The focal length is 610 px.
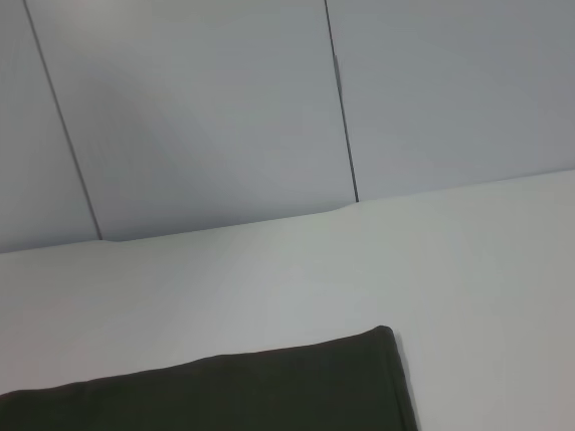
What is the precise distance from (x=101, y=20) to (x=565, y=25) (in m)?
0.56

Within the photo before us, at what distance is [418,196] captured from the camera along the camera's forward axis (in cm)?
81.9

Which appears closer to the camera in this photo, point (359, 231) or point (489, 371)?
point (489, 371)

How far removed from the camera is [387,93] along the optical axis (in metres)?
0.77

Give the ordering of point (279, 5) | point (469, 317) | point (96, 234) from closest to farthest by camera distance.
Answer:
point (469, 317), point (279, 5), point (96, 234)

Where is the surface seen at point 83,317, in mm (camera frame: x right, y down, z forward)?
(-220, 111, 663)

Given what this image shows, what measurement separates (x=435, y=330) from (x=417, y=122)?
0.35 metres

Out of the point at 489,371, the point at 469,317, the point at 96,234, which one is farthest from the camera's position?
the point at 96,234

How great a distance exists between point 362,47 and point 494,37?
0.508 ft

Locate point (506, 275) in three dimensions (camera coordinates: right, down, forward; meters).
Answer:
(0.204, 0.056, 0.572)

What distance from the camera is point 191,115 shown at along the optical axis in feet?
2.66

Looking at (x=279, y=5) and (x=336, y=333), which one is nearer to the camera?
(x=336, y=333)

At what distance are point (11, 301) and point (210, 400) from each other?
39.1 cm

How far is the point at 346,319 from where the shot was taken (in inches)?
21.68

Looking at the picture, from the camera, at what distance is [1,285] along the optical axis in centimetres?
80.8

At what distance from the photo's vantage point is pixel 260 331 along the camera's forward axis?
560 millimetres

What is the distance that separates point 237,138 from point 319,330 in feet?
1.16

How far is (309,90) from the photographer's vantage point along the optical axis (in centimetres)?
77.5

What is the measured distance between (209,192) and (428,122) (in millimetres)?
309

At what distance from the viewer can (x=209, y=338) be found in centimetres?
56.6

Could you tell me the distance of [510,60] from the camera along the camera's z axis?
2.432 feet

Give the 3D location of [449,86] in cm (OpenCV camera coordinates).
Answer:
(20.1, -16.0, 76.0)

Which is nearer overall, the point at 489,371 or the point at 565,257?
the point at 489,371
